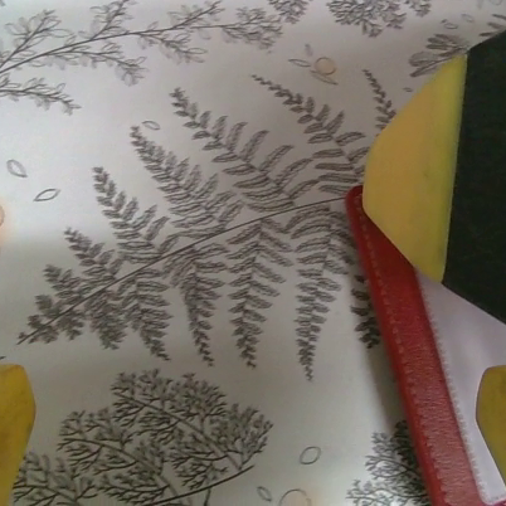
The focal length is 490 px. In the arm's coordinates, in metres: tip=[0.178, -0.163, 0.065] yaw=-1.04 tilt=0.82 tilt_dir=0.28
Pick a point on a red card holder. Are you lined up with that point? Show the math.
Red card holder: pixel (395, 292)
Going straight down, the gripper lands at: (227, 380)
Error right in the image ≈ 0.052 m
Error up in the image ≈ 0.025 m
Image right, in the arm's axes = (cos(yaw), sin(yaw)) = (cos(-1.04), sin(-1.04)) = (0.506, -0.862)
Image up, in the arm's axes = (-sin(yaw), cos(yaw)) = (0.862, 0.506)
Move = error right × image right + error up × image up = 0.052 × (0.506, -0.862) + 0.025 × (0.862, 0.506) = (0.048, -0.032) m
Goal = tip + move = (0.178, -0.163) + (0.048, -0.032) = (0.226, -0.195) m
Distance to move = √(0.048² + (-0.032)²) = 0.058 m
Lined up (within 0.02 m)? 0.058 ≥ 0.02, so no
